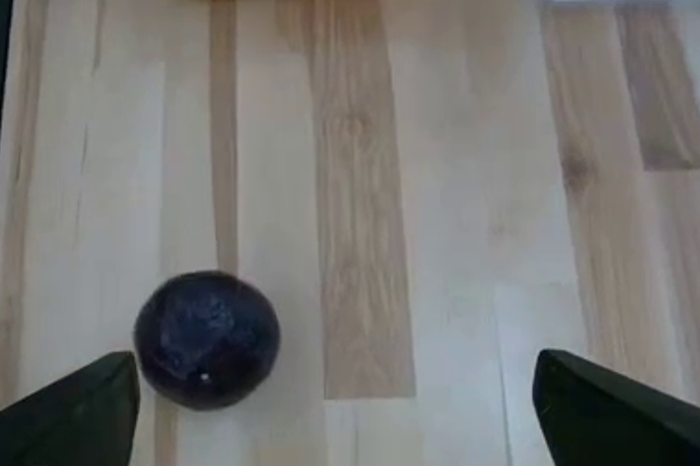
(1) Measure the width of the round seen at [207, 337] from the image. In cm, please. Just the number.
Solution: 6.5
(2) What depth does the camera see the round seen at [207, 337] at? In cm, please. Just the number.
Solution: 26.1
